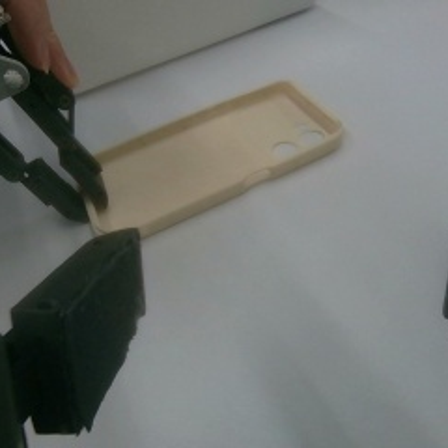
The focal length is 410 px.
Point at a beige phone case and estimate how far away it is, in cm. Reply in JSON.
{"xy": [195, 163], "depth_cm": 26.9}
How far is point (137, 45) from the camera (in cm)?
32.9
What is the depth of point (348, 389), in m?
0.172
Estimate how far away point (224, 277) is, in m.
0.212
